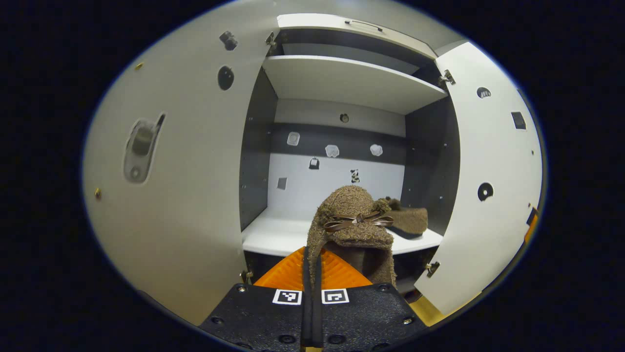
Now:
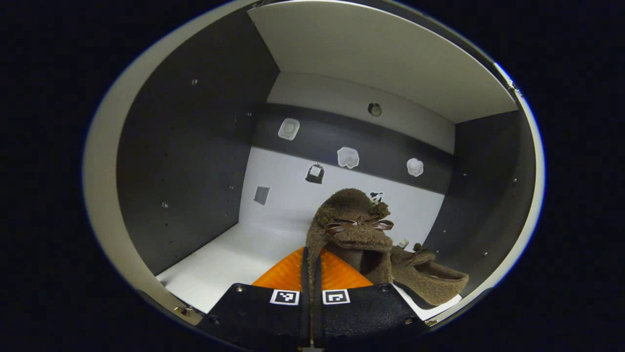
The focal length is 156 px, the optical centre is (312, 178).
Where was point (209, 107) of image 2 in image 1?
[254, 132]
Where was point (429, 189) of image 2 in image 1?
[392, 163]
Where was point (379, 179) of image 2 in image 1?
[355, 161]
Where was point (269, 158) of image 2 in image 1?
[283, 159]
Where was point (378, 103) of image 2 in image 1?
[346, 113]
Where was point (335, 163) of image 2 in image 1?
[325, 155]
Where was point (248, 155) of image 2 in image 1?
[269, 159]
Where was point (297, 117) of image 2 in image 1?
[297, 130]
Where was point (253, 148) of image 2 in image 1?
[271, 154]
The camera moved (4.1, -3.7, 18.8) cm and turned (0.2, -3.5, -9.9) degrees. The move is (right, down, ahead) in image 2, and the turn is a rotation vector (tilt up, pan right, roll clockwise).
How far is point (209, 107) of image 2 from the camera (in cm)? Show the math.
Same point in image 1: (254, 132)
Lens distortion: too large to triangulate
Depth by eye: about 14.6 cm
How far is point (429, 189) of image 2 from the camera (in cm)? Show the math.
Same point in image 1: (392, 163)
Lens distortion: too large to triangulate
Depth by eye: about 29.0 cm
